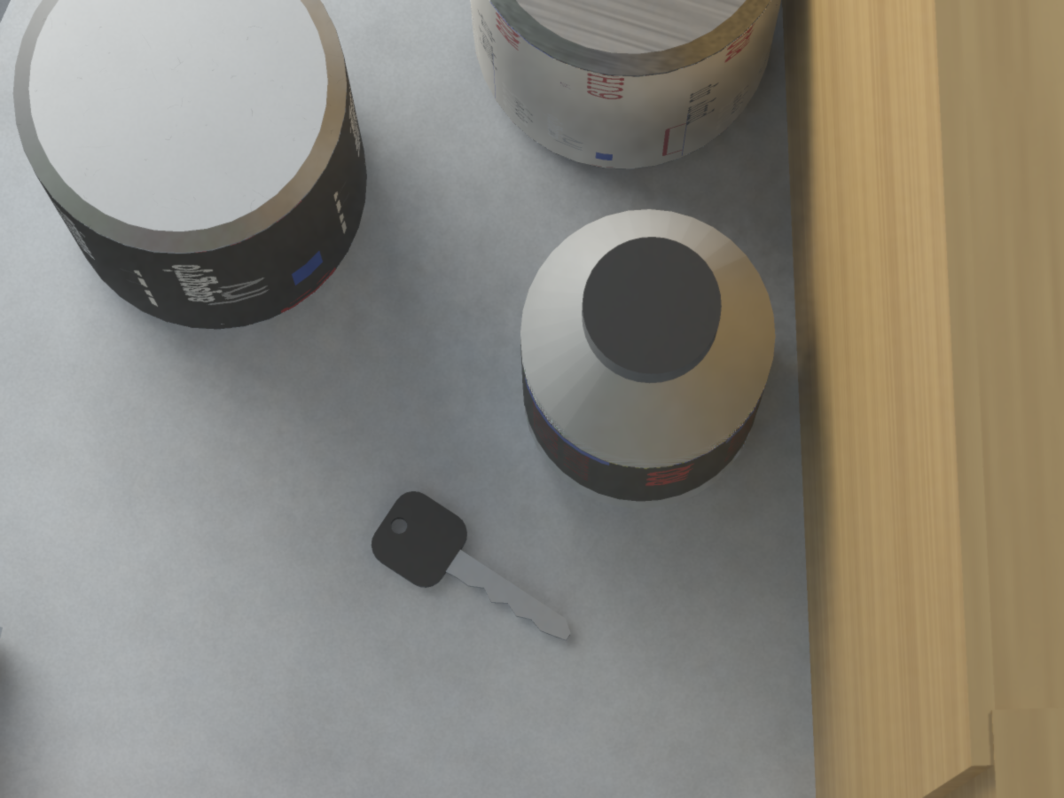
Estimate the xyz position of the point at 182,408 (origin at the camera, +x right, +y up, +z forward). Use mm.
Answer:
(-86, -2, 1031)

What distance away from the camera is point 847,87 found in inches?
33.27

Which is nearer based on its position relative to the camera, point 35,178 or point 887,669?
point 887,669

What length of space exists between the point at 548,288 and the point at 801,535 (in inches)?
4.75

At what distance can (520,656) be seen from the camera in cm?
102.1

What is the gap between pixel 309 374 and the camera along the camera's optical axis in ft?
3.385

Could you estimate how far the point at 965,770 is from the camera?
0.656m

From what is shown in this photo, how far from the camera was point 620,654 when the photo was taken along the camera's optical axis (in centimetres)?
102.1

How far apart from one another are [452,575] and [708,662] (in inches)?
2.57

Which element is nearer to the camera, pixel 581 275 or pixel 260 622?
pixel 581 275

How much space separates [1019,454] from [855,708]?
0.235 metres

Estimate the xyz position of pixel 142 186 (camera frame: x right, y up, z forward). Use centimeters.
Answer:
(-8.6, 4.7, 92.7)

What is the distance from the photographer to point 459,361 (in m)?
1.032

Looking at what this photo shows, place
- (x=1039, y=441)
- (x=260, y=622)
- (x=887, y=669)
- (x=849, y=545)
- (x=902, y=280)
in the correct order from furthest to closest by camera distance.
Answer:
(x=260, y=622) > (x=849, y=545) > (x=887, y=669) > (x=902, y=280) > (x=1039, y=441)

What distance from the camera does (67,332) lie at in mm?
1034

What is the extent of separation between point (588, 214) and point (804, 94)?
85mm

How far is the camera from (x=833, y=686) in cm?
94.3
